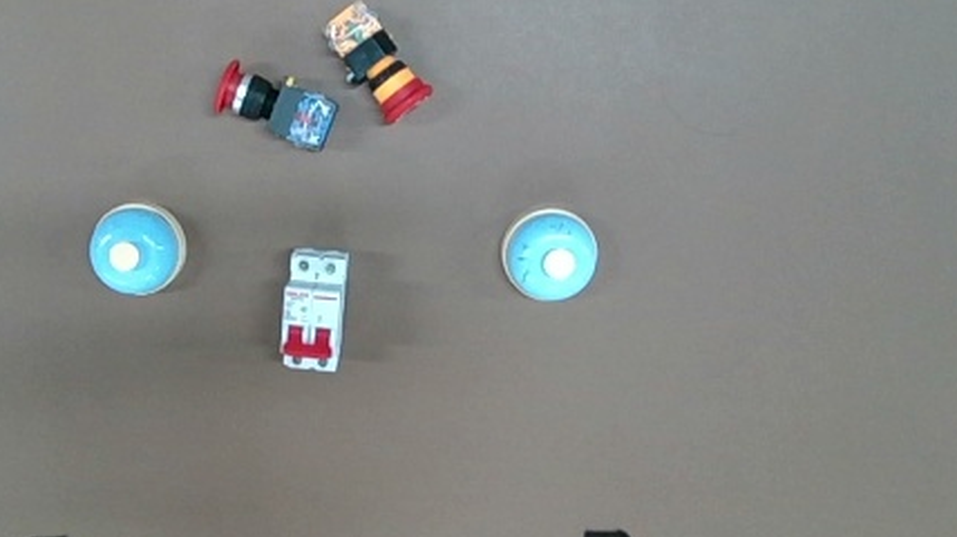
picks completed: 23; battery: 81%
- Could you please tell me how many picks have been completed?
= 23 picks have been completed.
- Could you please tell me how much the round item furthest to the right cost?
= I'm sorry, but I can't tell its price from the photo.
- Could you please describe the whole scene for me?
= Several objects are spread out on a plain grey-brown surface seen from above. There are two push-button switches with red heads, a white device with a red lever, and two round, light blue objects with pale centres. Small dark shapes, possibly parts of the gripper, show at the bottom edge.
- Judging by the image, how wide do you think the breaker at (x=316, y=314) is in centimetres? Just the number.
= 4.0
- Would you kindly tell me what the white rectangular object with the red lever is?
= It looks like a circuit breaker.
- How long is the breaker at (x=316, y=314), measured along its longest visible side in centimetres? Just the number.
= 7.8
